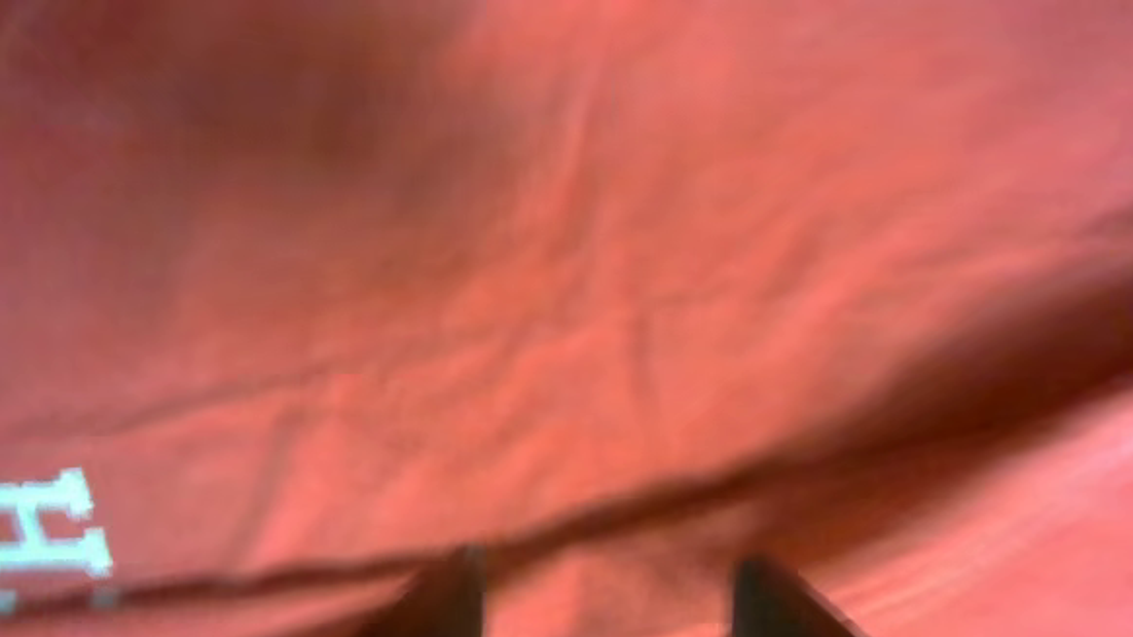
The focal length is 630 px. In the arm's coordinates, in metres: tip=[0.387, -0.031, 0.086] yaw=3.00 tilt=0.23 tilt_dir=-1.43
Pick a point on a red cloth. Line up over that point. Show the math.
Red cloth: pixel (462, 269)
Going straight down, the gripper lands at: (628, 400)
Error right in the picture ≈ -0.049 m
Error up in the picture ≈ 0.038 m
Picture right, in the arm's axes = (cos(yaw), sin(yaw)) = (cos(3.00), sin(3.00)) = (-0.990, 0.141)
Picture up, in the arm's axes = (-sin(yaw), cos(yaw)) = (-0.141, -0.990)
Move = error right × picture right + error up × picture up = -0.049 × (-0.990, 0.141) + 0.038 × (-0.141, -0.990) = (0.043, -0.045) m
Target = tip + move = (0.387, -0.031) + (0.043, -0.045) = (0.430, -0.076) m
Distance to move = √(0.043² + (-0.045)²) = 0.062 m
Lined up already (within 0.02 m)? 0.062 ≥ 0.02, so no
